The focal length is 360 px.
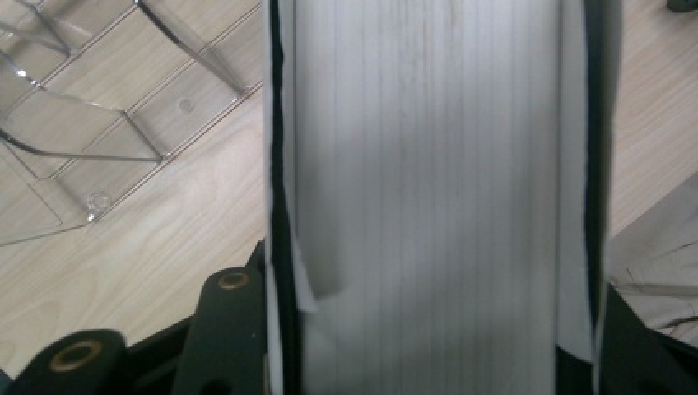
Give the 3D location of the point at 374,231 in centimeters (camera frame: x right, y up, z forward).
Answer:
(0.5, -0.6, 6.8)

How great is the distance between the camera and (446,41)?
0.217 ft

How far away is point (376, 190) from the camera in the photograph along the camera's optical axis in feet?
0.221

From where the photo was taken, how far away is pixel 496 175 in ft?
0.218

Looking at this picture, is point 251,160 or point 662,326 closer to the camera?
point 251,160

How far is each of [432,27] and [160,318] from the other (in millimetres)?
300

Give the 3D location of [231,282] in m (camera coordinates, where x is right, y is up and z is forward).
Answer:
(-0.024, -0.017, 0.074)

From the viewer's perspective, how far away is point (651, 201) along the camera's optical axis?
29.0 cm

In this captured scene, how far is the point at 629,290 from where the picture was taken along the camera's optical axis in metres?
0.367

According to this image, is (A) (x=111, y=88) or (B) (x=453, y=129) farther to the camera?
(A) (x=111, y=88)

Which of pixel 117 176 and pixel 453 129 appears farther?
pixel 117 176

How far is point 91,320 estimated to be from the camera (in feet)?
0.917

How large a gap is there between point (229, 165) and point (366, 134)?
0.749 feet

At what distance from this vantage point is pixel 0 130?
0.498 ft

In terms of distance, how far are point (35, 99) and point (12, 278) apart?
138mm

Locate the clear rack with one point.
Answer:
(91, 106)

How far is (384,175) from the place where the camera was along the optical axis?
67mm

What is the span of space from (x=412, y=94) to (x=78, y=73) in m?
0.297
